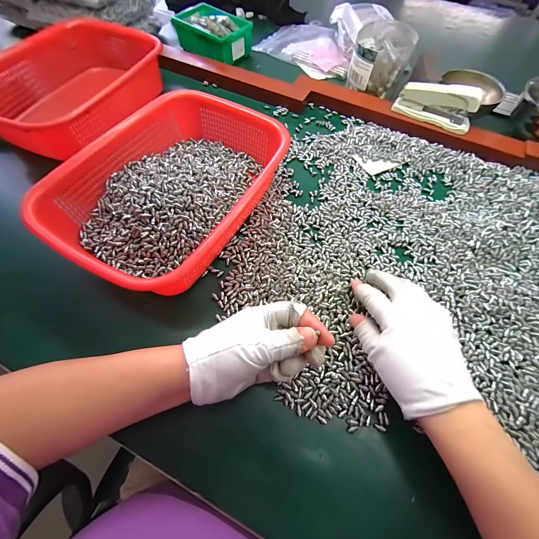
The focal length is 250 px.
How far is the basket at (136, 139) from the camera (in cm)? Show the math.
Edges: (225, 99), (87, 270)
True size ≈ 28.4 cm
Size in the image = √((225 − 87)² + (270 − 99)²) = 220 px
Depth = focal length × true size ÷ size in the image = 250 × 28.4 ÷ 220 = 32.3 cm
